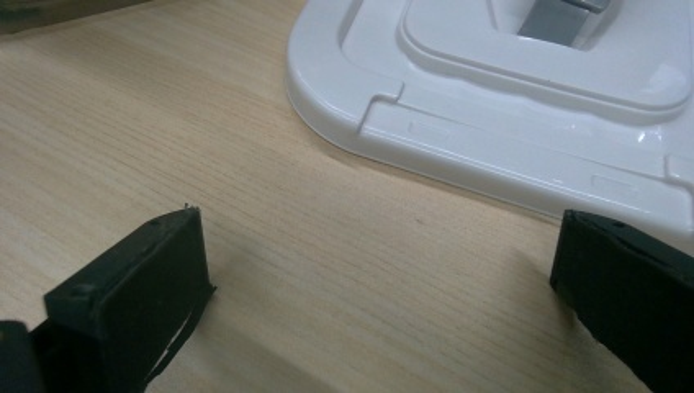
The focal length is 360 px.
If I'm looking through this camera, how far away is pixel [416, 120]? 10.8 centimetres.
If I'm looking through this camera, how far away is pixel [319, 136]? 11.8 centimetres.
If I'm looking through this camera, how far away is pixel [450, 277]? 9.7 centimetres.
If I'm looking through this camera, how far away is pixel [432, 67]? 12.2 centimetres.
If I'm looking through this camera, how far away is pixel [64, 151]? 11.6 centimetres.
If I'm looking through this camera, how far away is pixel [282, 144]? 11.7 centimetres.
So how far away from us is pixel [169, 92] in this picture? 12.8 centimetres.
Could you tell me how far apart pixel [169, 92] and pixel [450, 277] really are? 11.4 centimetres.
